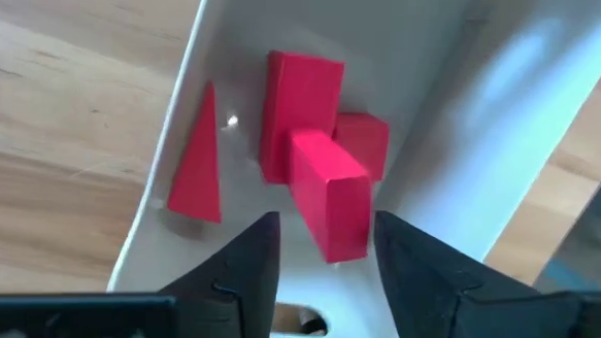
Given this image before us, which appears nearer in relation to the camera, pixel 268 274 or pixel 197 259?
pixel 268 274

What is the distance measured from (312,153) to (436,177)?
0.300ft

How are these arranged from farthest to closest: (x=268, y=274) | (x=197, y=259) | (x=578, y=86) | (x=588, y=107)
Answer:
(x=588, y=107)
(x=197, y=259)
(x=578, y=86)
(x=268, y=274)

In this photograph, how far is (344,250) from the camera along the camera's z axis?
10.8 centimetres

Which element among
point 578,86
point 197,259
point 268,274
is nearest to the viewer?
point 268,274

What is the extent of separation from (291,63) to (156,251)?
13.3 cm

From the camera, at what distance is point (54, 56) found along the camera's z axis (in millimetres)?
147

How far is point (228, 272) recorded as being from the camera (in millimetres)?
66

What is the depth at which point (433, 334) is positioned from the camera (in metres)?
0.069

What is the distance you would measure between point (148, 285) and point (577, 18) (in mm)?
254

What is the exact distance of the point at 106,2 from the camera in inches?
5.70

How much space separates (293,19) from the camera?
166mm

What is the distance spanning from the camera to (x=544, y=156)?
13.5 cm

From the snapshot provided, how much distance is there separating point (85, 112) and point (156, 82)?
0.036m

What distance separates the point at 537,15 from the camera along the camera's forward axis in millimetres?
151

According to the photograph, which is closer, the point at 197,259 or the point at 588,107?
the point at 197,259

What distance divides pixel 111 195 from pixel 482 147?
0.191 meters

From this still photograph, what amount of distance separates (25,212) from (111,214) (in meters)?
0.040

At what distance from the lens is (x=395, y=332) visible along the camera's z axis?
0.531 feet

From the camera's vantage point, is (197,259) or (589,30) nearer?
(589,30)

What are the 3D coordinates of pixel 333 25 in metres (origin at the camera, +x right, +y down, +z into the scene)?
(0.017, -0.074, 0.172)

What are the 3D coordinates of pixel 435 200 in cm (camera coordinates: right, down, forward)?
(7.2, 1.7, 17.8)

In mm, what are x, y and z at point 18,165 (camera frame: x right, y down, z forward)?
(-137, -2, 160)
